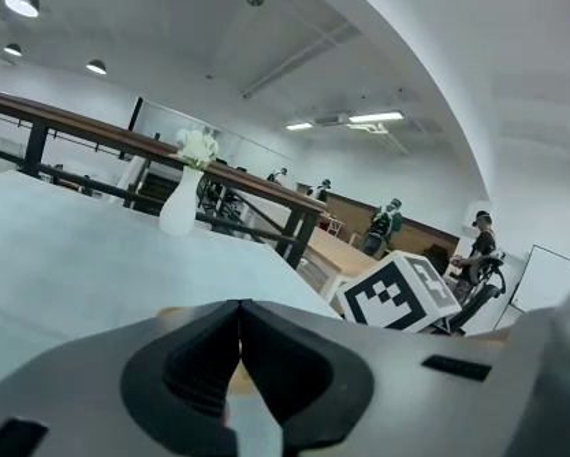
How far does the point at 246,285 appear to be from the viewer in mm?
486

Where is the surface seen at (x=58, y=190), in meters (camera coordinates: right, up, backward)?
(-0.659, 0.090, -0.373)

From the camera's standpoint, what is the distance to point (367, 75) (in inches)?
120.00

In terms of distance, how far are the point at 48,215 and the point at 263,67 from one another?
4.98m

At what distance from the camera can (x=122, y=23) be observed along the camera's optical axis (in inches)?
89.42

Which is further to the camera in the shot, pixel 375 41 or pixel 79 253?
pixel 375 41

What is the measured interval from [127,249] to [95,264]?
9.6 cm

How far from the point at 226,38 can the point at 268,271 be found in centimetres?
454.0

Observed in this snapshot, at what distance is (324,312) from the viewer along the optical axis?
0.53 meters

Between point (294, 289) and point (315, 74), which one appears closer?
point (294, 289)

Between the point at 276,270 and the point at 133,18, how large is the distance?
5538 millimetres

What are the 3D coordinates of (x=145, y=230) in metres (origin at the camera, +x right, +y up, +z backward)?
(-0.371, -0.015, -0.475)

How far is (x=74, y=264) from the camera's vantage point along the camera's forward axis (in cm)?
23.5

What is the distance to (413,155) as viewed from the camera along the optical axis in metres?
4.23

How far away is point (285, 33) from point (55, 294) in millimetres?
4097

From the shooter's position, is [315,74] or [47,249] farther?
[315,74]

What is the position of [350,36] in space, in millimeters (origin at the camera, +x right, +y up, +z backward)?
(1096, 2638, -2229)

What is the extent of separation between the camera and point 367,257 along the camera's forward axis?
164.5 centimetres

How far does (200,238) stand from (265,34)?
3960 mm

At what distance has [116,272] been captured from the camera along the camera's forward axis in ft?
0.94

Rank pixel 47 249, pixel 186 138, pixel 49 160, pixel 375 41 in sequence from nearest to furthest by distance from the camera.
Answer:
1. pixel 47 249
2. pixel 186 138
3. pixel 375 41
4. pixel 49 160

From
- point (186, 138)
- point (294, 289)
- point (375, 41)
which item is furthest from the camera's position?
point (375, 41)

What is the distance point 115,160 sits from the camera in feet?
14.11
